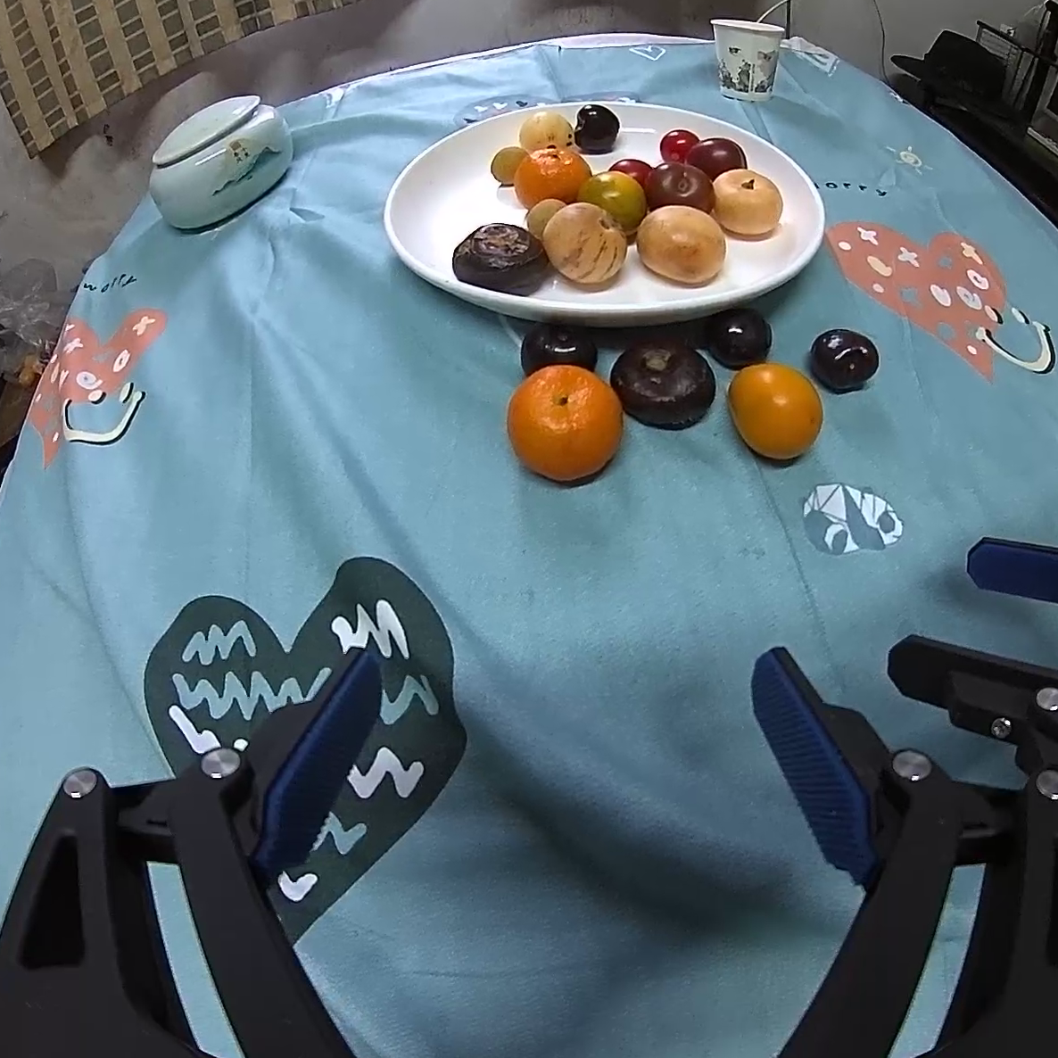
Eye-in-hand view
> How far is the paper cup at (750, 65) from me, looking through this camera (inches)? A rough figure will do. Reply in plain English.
Looking through the camera, the paper cup at (750, 65) is about 15in away.
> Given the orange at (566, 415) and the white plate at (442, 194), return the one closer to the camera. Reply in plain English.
Of the white plate at (442, 194) and the orange at (566, 415), the one nearer the lens is the orange.
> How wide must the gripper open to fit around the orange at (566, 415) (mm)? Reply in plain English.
Edge to edge, the orange at (566, 415) spans 44mm.
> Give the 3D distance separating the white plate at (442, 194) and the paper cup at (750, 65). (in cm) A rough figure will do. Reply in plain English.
The 3D distance between the white plate at (442, 194) and the paper cup at (750, 65) comes to 34cm.
